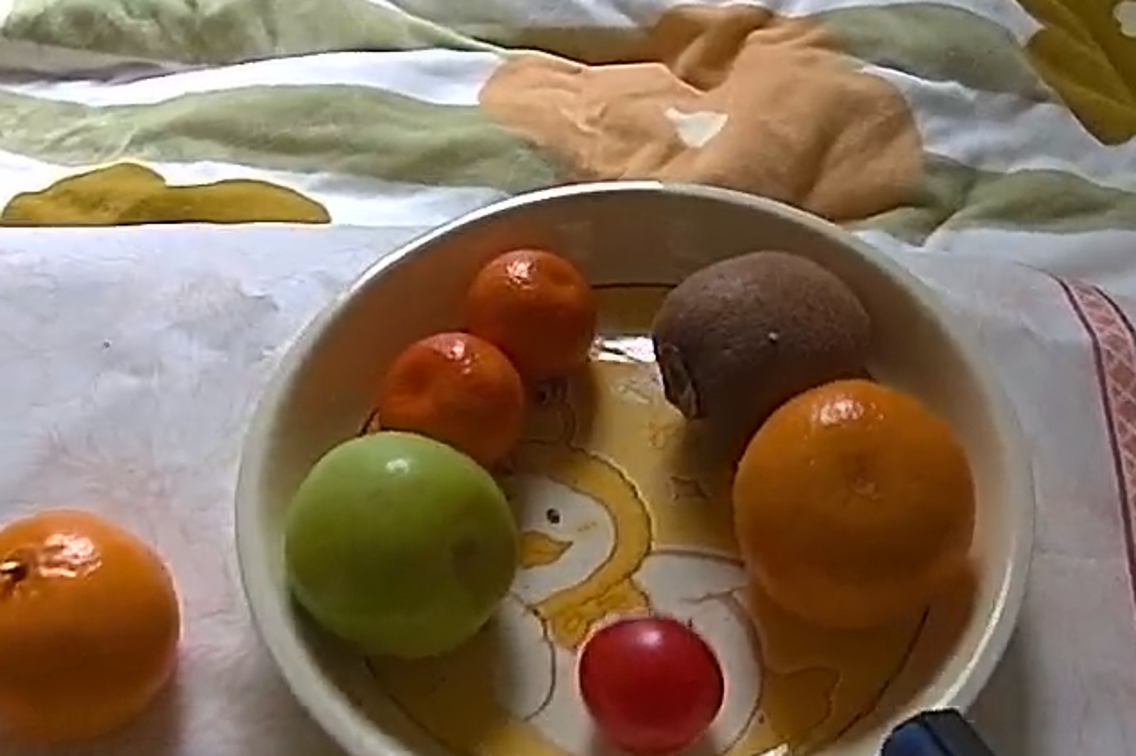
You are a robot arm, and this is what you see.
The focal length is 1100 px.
Would the gripper need to open wider for the small red tomato at (649, 678) than for the orange at (61, 613)?
no
Set down on a tray, which would leave less free space on it, the orange at (61, 613) or the small red tomato at (649, 678)?
the orange
If the photo were rotated 90 degrees counterclockwise, would the orange at (61, 613) appear below or above the small red tomato at (649, 678)?
below
To get the orange at (61, 613) sliding toward the small red tomato at (649, 678), which side of it do I hit, left or right, camera view?
left
